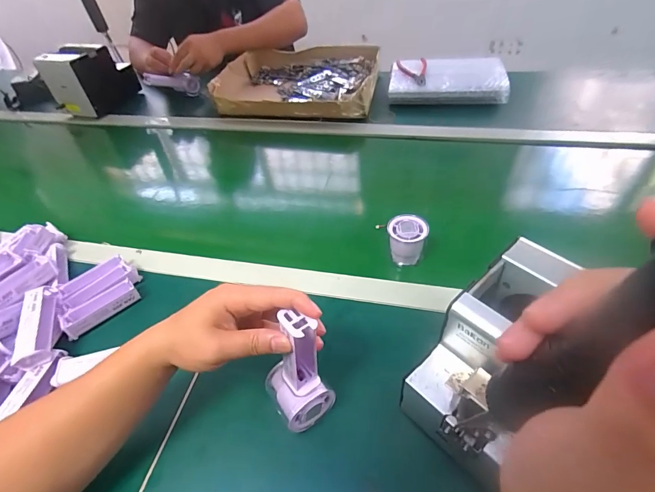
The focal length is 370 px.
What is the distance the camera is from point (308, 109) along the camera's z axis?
2.777 feet

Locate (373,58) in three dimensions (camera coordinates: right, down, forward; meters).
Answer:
(0.121, -0.495, 0.971)

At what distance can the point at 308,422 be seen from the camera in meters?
0.39

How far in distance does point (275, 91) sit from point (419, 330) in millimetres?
802

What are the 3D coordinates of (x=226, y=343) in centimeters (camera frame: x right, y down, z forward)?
(-8.9, 8.6, 32.3)

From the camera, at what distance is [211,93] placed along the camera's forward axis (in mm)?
898

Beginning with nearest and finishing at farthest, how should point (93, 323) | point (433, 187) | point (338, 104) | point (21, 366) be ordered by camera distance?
point (21, 366)
point (93, 323)
point (338, 104)
point (433, 187)

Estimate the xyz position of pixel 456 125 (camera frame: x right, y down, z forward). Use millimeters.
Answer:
(290, -270, 824)

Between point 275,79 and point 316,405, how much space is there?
91.7 centimetres

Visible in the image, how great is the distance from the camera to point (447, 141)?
0.79 meters

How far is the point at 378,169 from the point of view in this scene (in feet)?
3.02

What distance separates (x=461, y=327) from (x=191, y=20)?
1570 mm

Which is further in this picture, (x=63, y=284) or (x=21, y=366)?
(x=63, y=284)

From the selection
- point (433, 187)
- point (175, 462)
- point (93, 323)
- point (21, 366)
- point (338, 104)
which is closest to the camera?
point (175, 462)

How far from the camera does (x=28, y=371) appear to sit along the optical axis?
45.6 cm

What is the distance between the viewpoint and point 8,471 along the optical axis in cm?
32.3

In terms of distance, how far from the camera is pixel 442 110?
33.91 inches

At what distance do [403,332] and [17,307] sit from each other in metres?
0.52

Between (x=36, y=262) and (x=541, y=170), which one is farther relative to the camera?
(x=541, y=170)

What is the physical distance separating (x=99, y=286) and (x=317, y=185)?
7.459ft

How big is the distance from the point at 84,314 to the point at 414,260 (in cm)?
47.4

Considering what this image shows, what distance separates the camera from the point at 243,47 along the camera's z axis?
1.07 meters

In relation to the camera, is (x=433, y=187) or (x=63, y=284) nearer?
(x=63, y=284)
